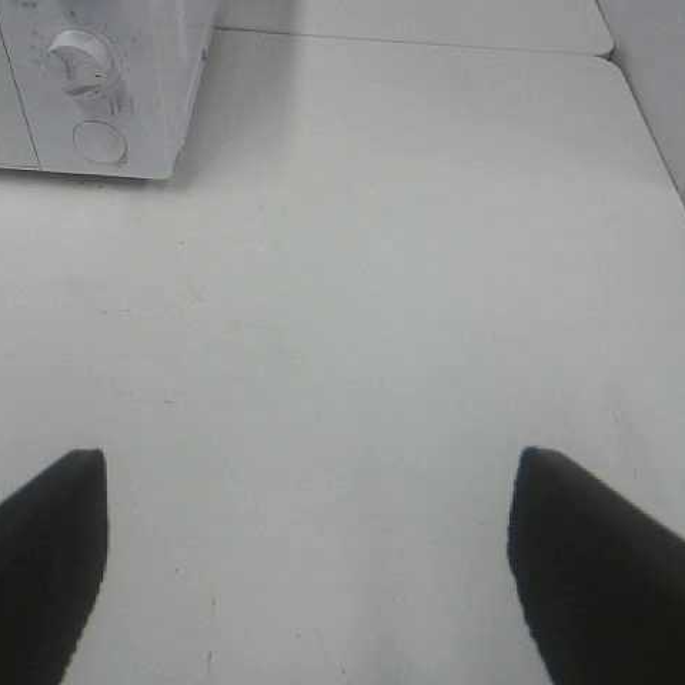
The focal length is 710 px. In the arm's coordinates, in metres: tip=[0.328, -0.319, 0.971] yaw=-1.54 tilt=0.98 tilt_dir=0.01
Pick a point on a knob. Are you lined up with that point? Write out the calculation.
Knob: at (79, 57)
Where the gripper would land if it went straight down: below the picture
Gap right in the picture ≈ -0.126 m
Gap up in the picture ≈ 0.326 m
Picture right, in the arm's axes = (cos(yaw), sin(yaw)) = (cos(-1.54), sin(-1.54)) = (0.031, -1.000)
Picture up, in the arm's axes = (-sin(yaw), cos(yaw)) = (1.000, 0.031)
Move = gap right × picture right + gap up × picture up = -0.126 × (0.031, -1.000) + 0.326 × (1.000, 0.031) = (0.322, 0.136) m
New position = tip + move = (0.328, -0.319) + (0.322, 0.136) = (0.650, -0.183) m
Length of the move = √(0.322² + 0.136²) = 0.350 m
Lined up (within 0.02 m)? 0.350 ≥ 0.02, so no
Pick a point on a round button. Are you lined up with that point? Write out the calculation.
Round button: at (99, 141)
Where the gripper would land if it went straight down: below the picture
Gap right in the picture ≈ -0.130 m
Gap up in the picture ≈ 0.337 m
Picture right, in the arm's axes = (cos(yaw), sin(yaw)) = (cos(-1.54), sin(-1.54)) = (0.031, -1.000)
Picture up, in the arm's axes = (-sin(yaw), cos(yaw)) = (1.000, 0.031)
Move = gap right × picture right + gap up × picture up = -0.130 × (0.031, -1.000) + 0.337 × (1.000, 0.031) = (0.333, 0.140) m
New position = tip + move = (0.328, -0.319) + (0.333, 0.140) = (0.661, -0.179) m
Length of the move = √(0.333² + 0.140²) = 0.361 m
Lined up (within 0.02 m)? 0.361 ≥ 0.02, so no
